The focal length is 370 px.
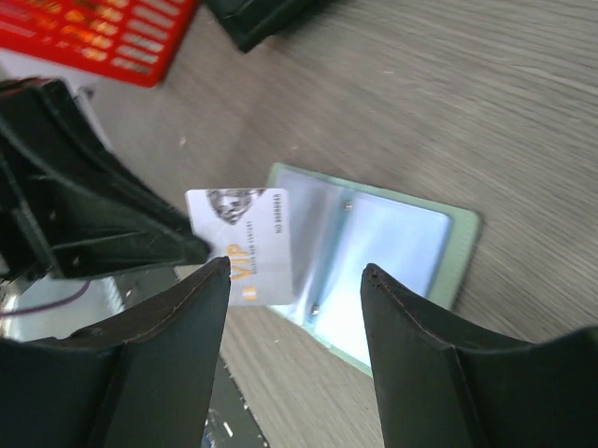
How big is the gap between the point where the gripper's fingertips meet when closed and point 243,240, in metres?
0.063

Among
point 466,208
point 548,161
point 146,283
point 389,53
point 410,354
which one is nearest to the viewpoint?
point 410,354

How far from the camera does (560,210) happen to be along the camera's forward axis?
0.528 ft

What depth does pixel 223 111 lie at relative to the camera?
1.121 feet

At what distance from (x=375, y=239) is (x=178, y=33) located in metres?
0.340

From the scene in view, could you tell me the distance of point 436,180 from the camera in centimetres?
20.0

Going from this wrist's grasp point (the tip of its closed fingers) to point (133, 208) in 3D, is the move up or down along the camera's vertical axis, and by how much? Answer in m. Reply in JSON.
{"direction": "up", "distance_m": 0.026}

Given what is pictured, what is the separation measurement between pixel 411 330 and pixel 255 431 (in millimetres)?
234

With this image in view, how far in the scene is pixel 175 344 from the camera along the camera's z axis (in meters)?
0.084

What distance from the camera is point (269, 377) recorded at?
0.265 m

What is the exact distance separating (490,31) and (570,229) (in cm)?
11.0

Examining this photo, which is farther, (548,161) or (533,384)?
(548,161)

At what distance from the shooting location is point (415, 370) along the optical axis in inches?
3.07

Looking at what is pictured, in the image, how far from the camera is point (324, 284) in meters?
0.233

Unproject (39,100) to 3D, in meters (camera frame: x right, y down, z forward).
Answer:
(-0.126, -0.060, 0.175)

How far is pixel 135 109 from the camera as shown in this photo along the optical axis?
0.478 m

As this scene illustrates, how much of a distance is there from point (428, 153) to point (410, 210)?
34 millimetres

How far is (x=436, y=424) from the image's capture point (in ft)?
0.229

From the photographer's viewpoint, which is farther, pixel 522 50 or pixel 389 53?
pixel 389 53

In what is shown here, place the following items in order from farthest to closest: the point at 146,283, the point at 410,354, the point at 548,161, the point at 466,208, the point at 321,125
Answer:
the point at 146,283, the point at 321,125, the point at 466,208, the point at 548,161, the point at 410,354

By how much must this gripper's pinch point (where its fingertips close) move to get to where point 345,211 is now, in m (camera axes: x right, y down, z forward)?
(0.031, -0.026, 0.080)

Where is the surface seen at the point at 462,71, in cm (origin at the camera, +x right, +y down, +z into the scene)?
(8.8, -8.3, 19.8)

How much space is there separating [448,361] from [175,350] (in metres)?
0.059

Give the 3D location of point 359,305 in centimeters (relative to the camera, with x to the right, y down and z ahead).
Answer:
(3.5, 4.8, 21.5)

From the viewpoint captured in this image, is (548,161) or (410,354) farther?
(548,161)

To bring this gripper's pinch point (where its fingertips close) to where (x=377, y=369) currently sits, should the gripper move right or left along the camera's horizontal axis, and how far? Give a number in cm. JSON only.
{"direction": "right", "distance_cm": 2.7}

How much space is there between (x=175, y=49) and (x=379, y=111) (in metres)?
0.297
